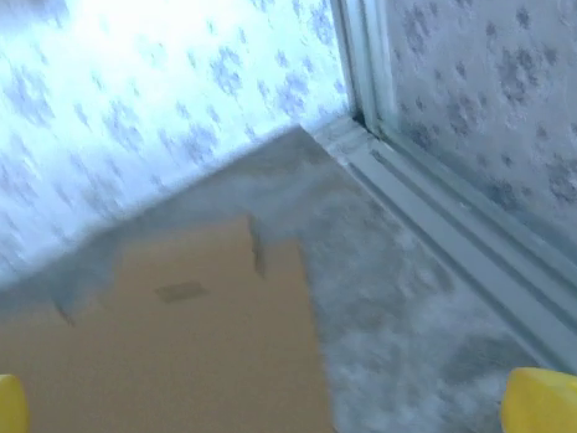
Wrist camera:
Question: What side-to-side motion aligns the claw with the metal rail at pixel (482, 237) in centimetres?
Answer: For the fingers to line up with the metal rail at pixel (482, 237), the hand should shift 18.9 centimetres to the right.

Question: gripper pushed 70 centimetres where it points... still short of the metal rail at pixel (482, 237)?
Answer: nope

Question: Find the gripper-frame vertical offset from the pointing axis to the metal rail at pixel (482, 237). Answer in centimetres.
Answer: The gripper's vertical error to the metal rail at pixel (482, 237), expressed in its own frame, is 12.3 centimetres down.

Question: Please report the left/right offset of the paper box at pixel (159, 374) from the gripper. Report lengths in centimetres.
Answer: Lining my fingers up with the paper box at pixel (159, 374) takes a sideways move of 8.0 centimetres to the left.

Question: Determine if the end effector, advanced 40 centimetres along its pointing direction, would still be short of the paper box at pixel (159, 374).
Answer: nope

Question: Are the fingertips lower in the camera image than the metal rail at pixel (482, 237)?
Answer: Yep.

